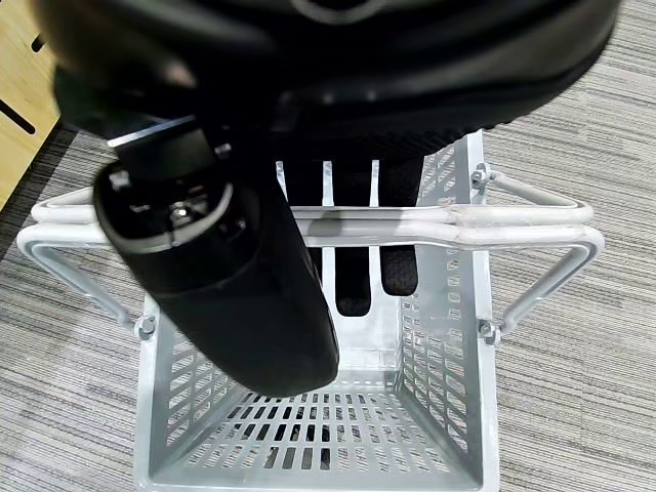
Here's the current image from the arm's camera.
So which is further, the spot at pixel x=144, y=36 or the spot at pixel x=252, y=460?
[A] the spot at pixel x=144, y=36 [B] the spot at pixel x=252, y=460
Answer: [B]
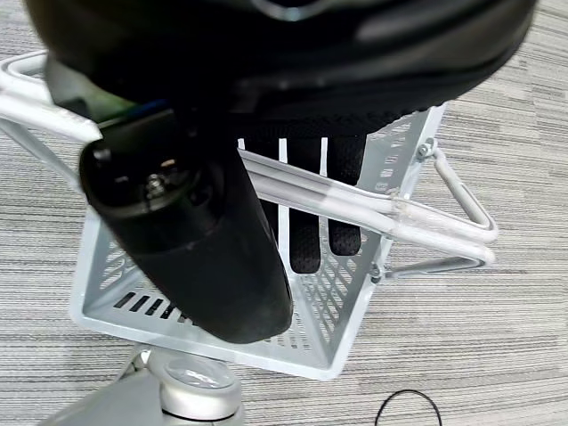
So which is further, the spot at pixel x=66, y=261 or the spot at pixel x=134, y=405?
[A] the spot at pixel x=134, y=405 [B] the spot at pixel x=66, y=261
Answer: [B]
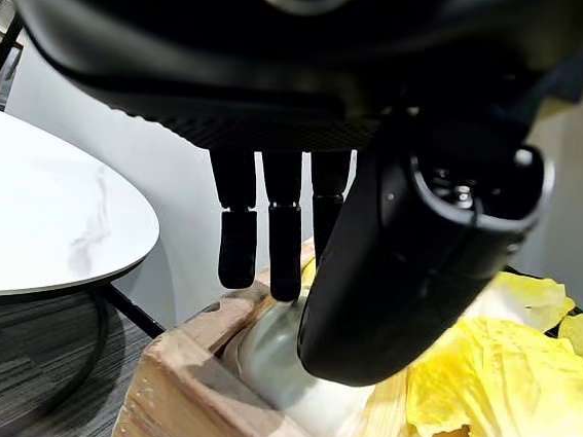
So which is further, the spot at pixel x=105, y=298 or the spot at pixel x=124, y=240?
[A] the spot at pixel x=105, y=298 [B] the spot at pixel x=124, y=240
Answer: [A]
